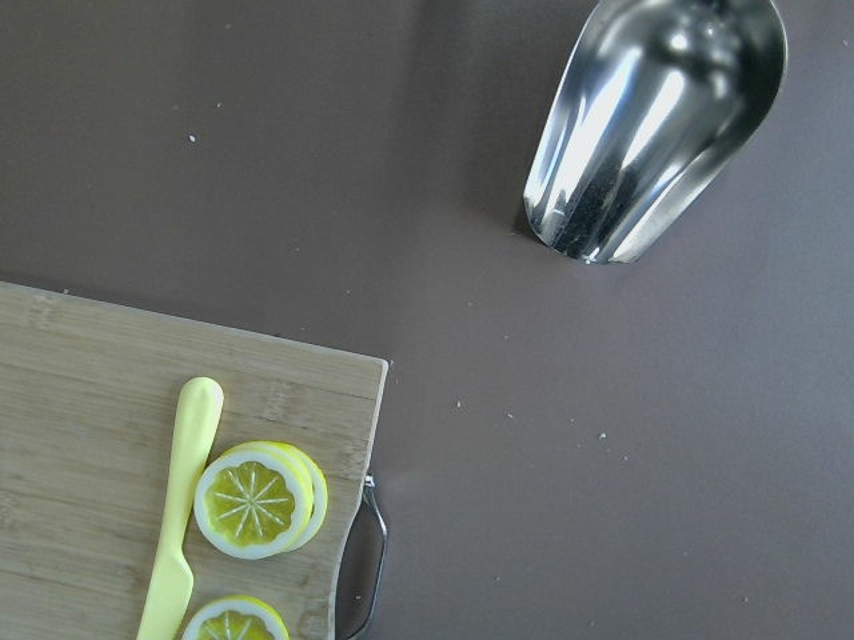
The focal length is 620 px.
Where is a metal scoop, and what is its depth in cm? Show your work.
Pixel: (654, 120)
Opposite edges: (559, 85), (734, 153)
Apparent size = √((734 − 559)² + (153 − 85)²) = 188 px
True size ≈ 9.1 cm
Depth = focal length × true size / apparent size = 620 × 9.1 / 188 = 30.0 cm
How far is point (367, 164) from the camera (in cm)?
33.6
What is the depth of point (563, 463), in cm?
34.0
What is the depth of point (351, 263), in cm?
33.8
